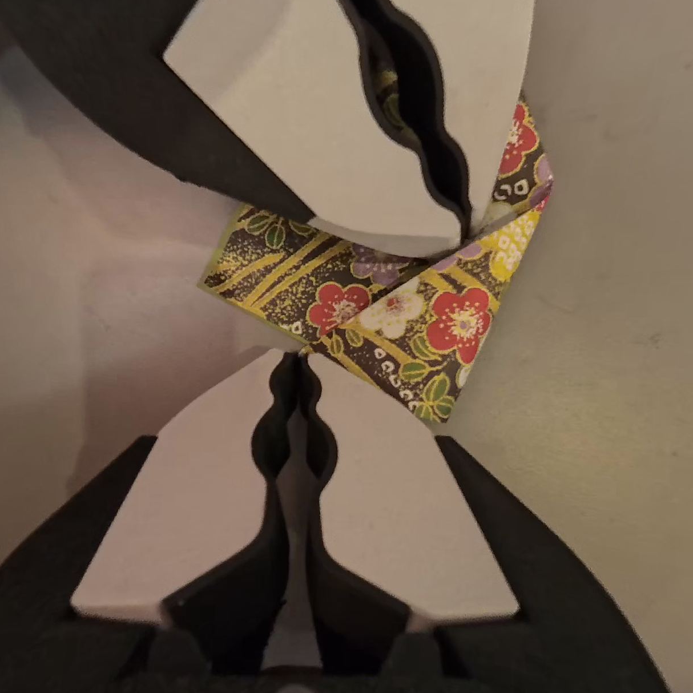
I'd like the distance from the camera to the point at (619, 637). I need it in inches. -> 2.4 in.
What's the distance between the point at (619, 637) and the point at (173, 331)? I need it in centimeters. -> 13.5 cm.
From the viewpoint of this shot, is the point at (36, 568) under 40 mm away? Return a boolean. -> False
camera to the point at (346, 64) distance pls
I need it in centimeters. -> 8.9 cm.
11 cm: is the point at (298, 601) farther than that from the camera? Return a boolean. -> True
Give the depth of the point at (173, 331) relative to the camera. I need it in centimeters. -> 14.8 cm.
